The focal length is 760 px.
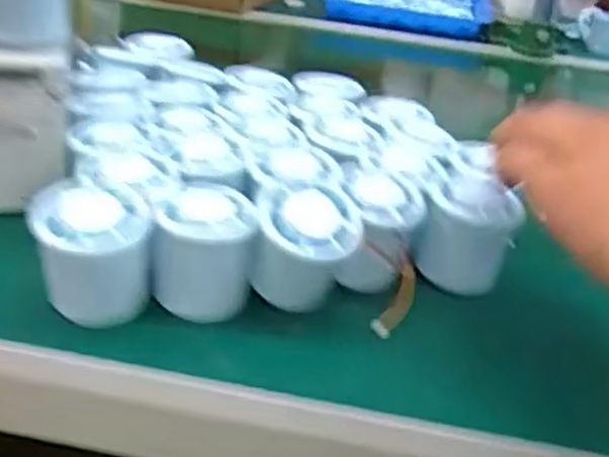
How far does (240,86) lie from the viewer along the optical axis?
24.41 inches

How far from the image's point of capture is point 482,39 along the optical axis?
1145 mm

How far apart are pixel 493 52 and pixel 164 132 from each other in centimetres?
75.6

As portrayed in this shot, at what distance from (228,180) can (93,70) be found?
0.227 m

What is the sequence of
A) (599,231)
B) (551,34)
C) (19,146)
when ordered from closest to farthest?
(599,231) < (19,146) < (551,34)

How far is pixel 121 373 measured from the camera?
381 mm

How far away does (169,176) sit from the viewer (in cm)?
45.0

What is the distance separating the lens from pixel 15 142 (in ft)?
1.566

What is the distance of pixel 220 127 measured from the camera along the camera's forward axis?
52.6cm

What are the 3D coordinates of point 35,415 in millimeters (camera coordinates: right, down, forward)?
(-142, 98, 403)

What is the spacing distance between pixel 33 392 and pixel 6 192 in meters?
0.153

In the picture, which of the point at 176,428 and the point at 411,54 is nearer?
the point at 176,428

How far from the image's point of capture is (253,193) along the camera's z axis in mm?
442

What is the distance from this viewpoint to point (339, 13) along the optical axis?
1.163 metres

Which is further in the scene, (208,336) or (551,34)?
(551,34)

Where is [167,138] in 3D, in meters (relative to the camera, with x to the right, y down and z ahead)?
(-0.092, -0.061, 0.511)

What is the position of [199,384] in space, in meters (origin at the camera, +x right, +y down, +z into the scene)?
(-0.052, 0.077, 0.379)

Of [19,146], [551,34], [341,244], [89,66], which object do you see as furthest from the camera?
[551,34]

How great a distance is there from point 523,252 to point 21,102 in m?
0.342

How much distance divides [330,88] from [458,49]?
1.856ft

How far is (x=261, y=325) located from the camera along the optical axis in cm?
43.3

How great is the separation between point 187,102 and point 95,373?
24.1cm

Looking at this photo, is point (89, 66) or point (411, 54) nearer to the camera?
point (89, 66)
